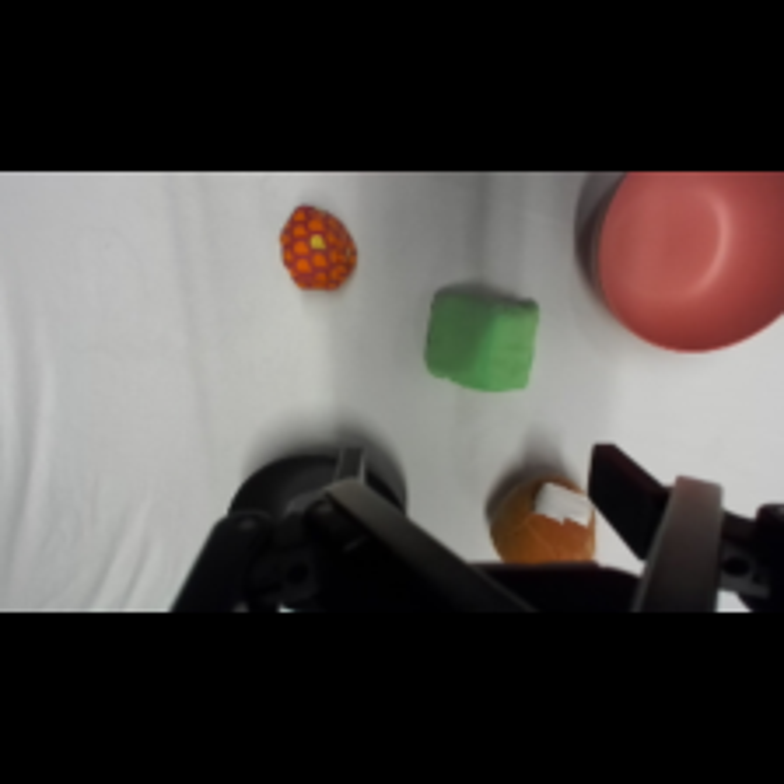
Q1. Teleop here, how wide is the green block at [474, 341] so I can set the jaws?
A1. 0.098m

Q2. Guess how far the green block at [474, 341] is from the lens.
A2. 0.375m

